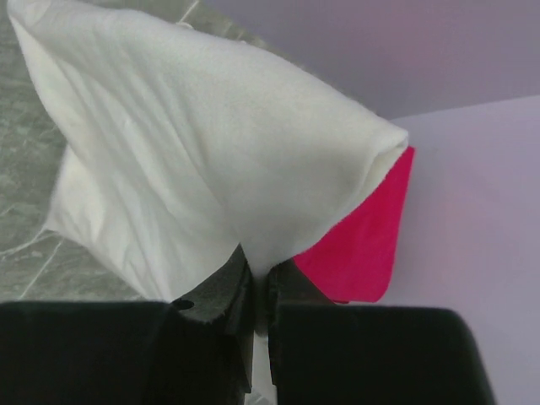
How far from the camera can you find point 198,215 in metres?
0.178

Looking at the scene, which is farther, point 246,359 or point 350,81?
point 350,81

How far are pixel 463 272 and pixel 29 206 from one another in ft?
1.591

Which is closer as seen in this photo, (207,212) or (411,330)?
(411,330)

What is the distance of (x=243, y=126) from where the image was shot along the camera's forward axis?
5.61 inches

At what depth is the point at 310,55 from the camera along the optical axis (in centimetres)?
44.5

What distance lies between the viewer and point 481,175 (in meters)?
0.424

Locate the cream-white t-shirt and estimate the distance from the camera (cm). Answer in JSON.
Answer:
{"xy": [203, 161], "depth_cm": 15.8}

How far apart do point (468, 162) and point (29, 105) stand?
1.666ft

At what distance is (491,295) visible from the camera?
379 millimetres

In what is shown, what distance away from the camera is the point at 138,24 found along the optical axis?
0.494 ft

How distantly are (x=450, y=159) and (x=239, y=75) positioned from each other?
41.6 centimetres

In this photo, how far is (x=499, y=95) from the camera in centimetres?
41.8

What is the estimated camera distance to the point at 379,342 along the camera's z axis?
31 mm

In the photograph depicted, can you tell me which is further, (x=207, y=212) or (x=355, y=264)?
(x=355, y=264)

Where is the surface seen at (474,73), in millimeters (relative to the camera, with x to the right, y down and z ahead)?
(235, -151, 390)

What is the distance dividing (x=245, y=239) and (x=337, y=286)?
0.950ft

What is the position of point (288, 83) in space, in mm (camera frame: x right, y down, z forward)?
(5, -49, 137)
